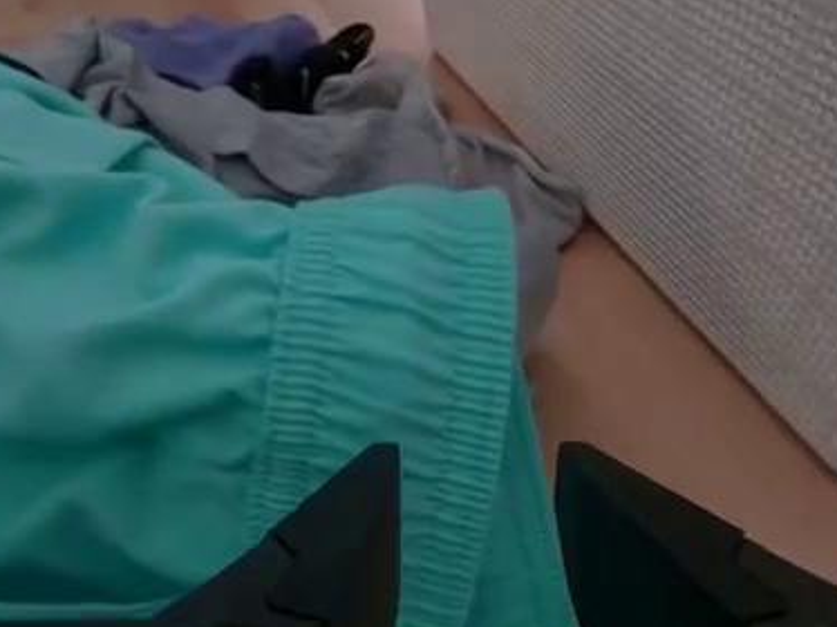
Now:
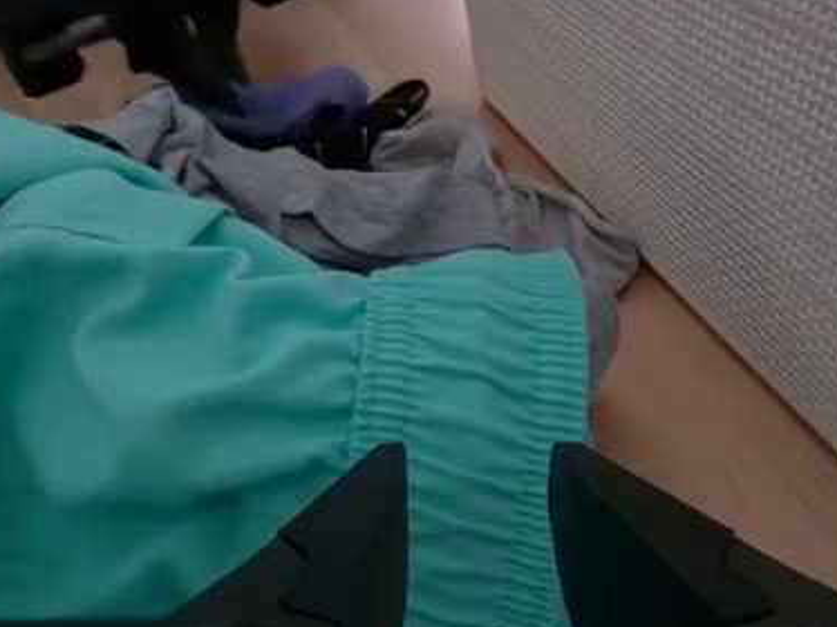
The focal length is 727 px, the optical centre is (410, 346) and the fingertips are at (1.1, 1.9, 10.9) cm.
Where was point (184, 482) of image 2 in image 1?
[93, 418]
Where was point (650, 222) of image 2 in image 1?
[593, 174]
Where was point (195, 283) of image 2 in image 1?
[107, 209]
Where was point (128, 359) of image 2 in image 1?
[33, 288]
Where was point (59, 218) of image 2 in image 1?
out of view
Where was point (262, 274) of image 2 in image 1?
[178, 201]
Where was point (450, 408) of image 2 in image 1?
[373, 341]
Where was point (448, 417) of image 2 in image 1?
[370, 350]
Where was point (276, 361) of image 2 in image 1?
[191, 291]
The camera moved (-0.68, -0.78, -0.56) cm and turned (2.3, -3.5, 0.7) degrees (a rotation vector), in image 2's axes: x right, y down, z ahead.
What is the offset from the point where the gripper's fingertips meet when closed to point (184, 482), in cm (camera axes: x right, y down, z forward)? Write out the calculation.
Same point in image 1: (93, 418)
Lens distortion: small
Corrected for the turn = (93, 418) rotated by (-2.3, 3.5, -0.7) degrees = (144, 449)
Parallax in x = 144 - 184 = -40 px
Pixels from centre = 144 - 410 = -266 px
Depth = (focal length * move right - pixels from centre * move ahead) / parallax = (727 * (-0.68) - (-266) * (-0.56)) / (-40) = (-494.36 - 148.96) / (-40) = -643.32 / (-40) = 16.1 cm
Right of the camera = (x - centre x) * depth / focal length = (184 - 410) * 16.1 / 727 = -5.0 cm
Down from the camera = (y - centre y) * depth / focal length = (482 - 346) * 16.1 / 727 = 3.0 cm
From the fingertips = (right, down, depth) - fingertips = (-5.0, 3.0, 16.1) - (1.1, 1.9, 10.9) = (-6.1, 1.1, 5.2) cm
Between the fingers? no
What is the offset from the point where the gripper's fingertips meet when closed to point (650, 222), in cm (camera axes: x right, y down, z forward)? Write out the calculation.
Same point in image 1: (593, 174)
Lens distortion: small
Corrected for the turn = (593, 174) rotated by (-2.3, 3.5, -0.7) degrees = (637, 199)
Parallax in y = 199 - 222 = -23 px
Pixels from centre = 199 - 346 = -147 px
Depth = (focal length * move down - pixels from centre * move ahead) / parallax = (727 * (-0.78) - (-147) * (-0.56)) / (-23) = (-567.06 - 82.32) / (-23) = -649.38 / (-23) = 28.2 cm
Right of the camera = (x - centre x) * depth / focal length = (650 - 410) * 28.2 / 727 = 9.3 cm
Down from the camera = (y - centre y) * depth / focal length = (222 - 346) * 28.2 / 727 = -4.8 cm
From the fingertips = (right, down, depth) - fingertips = (9.3, -4.8, 28.2) - (1.1, 1.9, 10.9) = (8.2, -6.7, 17.3) cm
Between the fingers? no
